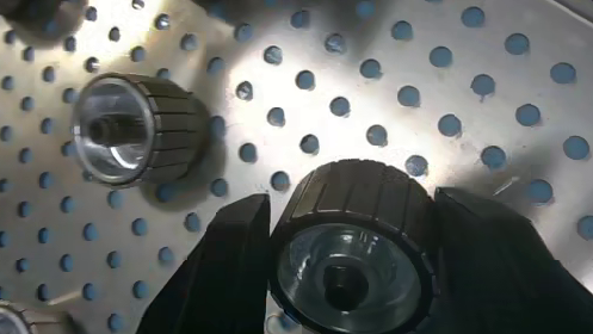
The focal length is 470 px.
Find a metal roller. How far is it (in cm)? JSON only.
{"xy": [139, 128], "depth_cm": 13.9}
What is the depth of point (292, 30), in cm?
14.9
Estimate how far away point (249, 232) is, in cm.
8.6
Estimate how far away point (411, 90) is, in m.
0.135
